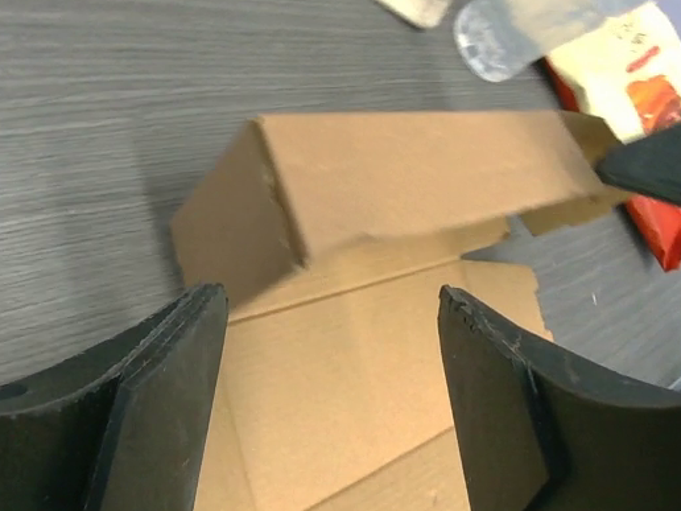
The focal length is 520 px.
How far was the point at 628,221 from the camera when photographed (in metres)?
0.47

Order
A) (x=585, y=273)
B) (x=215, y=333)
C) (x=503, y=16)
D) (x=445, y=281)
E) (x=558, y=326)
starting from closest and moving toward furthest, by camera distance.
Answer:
(x=215, y=333), (x=445, y=281), (x=503, y=16), (x=558, y=326), (x=585, y=273)

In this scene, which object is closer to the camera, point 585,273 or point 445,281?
point 445,281

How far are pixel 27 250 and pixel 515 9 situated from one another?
12.68 inches

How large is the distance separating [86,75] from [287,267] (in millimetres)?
139

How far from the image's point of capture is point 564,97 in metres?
0.44

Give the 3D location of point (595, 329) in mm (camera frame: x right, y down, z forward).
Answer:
(196, 57, 397)

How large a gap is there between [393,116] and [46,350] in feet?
0.51

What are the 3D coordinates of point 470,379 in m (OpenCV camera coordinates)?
(0.029, 0.028, 0.118)

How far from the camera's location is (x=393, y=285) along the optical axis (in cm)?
29.2

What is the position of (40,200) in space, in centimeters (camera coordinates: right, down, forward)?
(-11.7, -2.2, 20.0)

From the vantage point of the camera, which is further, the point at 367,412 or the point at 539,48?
the point at 539,48

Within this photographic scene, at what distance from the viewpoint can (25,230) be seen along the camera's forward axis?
195mm

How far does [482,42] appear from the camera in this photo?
0.37m

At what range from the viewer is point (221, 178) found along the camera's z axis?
18.0cm

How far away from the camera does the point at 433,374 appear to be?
11.57 inches

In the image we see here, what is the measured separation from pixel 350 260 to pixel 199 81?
118 mm

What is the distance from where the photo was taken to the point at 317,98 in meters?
0.29

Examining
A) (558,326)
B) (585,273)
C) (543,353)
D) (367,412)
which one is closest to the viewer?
(543,353)

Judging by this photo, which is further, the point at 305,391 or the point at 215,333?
the point at 305,391

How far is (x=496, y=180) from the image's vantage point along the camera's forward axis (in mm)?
209

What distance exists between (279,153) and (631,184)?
15.7 centimetres

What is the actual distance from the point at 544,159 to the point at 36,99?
219mm
